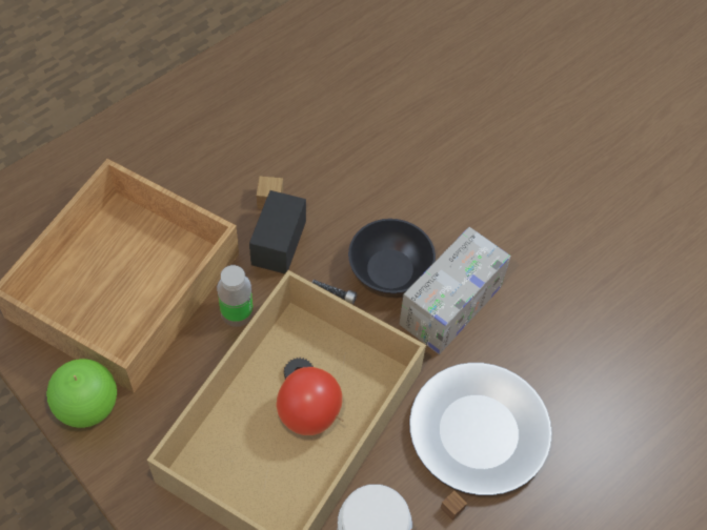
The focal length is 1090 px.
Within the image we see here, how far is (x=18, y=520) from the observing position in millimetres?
2063

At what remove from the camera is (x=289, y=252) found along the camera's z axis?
1.440m

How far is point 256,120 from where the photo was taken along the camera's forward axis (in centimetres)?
159.7

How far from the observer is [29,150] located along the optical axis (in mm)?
2513

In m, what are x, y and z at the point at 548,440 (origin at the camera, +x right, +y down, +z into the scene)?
(0.238, 0.214, 1.333)

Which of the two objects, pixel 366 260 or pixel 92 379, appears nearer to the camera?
pixel 92 379

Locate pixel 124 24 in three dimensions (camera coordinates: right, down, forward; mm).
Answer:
(-577, -606, 2724)

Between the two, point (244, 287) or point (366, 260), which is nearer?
point (244, 287)

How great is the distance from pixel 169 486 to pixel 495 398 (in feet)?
1.370

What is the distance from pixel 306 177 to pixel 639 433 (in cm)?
57.1

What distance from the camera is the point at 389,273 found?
4.805 feet

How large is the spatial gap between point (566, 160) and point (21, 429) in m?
1.230

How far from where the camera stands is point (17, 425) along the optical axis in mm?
2162

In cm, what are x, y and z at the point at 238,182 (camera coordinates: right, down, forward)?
(-16.4, -11.7, 153.8)

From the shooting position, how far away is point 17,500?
208.3cm

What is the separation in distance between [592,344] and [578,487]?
0.199 m

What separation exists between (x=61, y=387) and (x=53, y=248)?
227 mm

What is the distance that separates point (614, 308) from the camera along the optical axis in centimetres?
145.4

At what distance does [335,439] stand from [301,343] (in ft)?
0.455

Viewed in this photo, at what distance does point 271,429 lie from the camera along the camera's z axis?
134.4 centimetres
